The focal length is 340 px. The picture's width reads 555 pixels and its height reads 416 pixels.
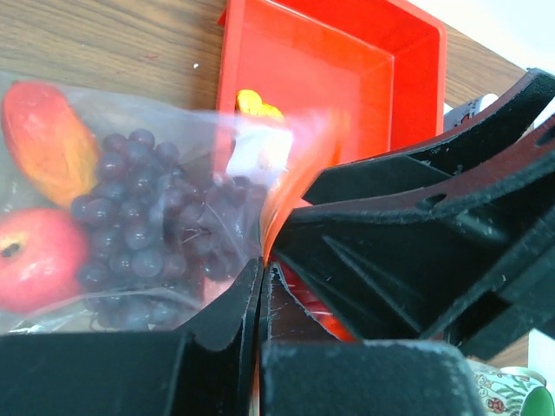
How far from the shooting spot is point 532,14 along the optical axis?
1.819ft

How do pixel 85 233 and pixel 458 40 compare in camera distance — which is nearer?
pixel 85 233

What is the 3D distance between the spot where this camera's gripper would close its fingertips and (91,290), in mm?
168

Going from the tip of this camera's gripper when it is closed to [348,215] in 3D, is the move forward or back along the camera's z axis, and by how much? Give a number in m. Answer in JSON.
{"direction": "back", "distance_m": 0.027}

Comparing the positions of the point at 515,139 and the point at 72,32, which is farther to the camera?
the point at 72,32

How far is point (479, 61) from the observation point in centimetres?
61.2

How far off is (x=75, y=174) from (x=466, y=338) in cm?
27.6

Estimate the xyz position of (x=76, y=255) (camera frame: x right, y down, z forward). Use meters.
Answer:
(-0.152, 0.033, 0.246)

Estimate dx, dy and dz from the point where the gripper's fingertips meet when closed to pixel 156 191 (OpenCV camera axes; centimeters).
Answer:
(-9.2, -4.0, 11.9)

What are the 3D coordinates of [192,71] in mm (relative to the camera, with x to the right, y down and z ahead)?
(-95, -146, 352)

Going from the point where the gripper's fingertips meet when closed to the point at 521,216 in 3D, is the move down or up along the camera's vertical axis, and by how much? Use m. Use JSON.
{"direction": "up", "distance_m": 0.023}

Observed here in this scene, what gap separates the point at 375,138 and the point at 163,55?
0.290 m

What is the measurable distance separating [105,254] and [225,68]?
181mm

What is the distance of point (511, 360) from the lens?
63.7 centimetres

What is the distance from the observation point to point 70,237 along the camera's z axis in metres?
0.248

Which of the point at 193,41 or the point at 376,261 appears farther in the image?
the point at 193,41

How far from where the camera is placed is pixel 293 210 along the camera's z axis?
0.467 feet

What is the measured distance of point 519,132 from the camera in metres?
0.134

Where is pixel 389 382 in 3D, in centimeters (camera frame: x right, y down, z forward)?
(1.0, 1.6, 3.1)

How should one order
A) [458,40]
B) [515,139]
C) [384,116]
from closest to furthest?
[515,139]
[384,116]
[458,40]

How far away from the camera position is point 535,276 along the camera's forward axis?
0.301 feet

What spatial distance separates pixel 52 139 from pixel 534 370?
0.856m

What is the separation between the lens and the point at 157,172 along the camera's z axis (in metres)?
0.275

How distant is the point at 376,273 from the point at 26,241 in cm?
24.6

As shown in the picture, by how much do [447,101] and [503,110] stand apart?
0.488 m

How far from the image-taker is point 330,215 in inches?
5.00

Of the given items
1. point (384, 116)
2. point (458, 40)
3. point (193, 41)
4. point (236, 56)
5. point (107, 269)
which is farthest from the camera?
point (458, 40)
